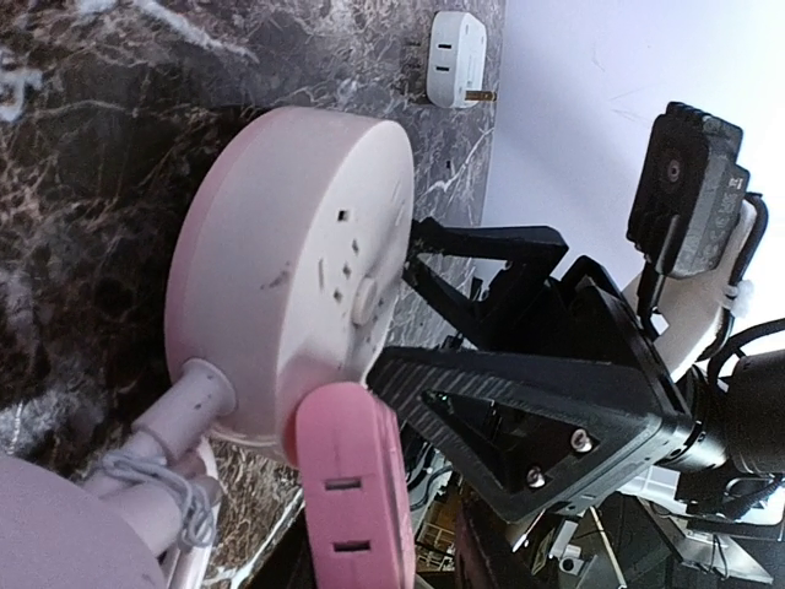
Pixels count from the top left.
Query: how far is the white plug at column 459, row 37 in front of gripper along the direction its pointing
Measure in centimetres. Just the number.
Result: 16
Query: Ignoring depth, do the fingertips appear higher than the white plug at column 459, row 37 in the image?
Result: no
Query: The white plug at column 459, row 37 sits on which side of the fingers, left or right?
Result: right
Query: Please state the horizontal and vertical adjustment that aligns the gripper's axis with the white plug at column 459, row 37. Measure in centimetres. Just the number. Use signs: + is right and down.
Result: [4, -13]
